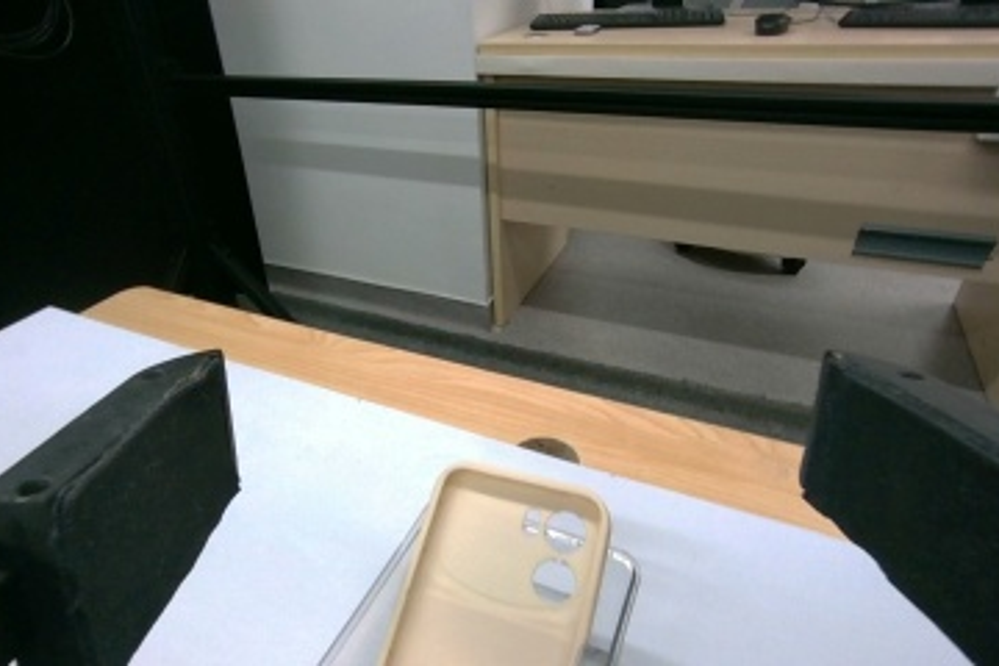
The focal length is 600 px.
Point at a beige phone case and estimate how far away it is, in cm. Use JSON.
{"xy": [498, 603], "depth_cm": 25.4}
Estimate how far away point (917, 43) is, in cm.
100.4
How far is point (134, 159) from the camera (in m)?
1.469
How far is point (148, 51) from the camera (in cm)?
134.1
